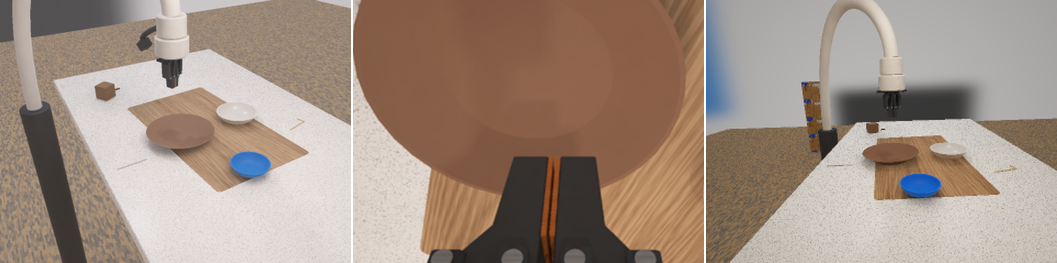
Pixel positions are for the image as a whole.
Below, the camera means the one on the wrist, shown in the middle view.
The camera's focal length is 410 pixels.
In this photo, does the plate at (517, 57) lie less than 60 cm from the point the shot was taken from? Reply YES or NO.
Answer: YES.
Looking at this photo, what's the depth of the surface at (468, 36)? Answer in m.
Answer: 0.230 m.
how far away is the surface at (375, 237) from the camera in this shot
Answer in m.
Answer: 0.388 m.
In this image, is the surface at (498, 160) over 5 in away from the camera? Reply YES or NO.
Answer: YES.
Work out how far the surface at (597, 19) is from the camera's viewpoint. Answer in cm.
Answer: 20.9 cm.
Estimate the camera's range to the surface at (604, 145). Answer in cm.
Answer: 26.0 cm.
